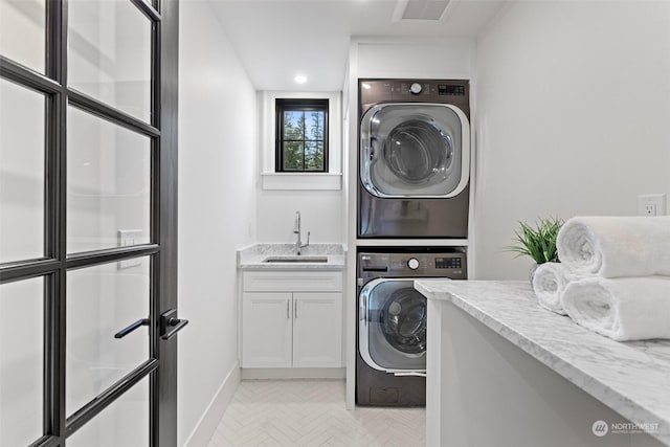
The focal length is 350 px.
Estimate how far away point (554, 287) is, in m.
0.913
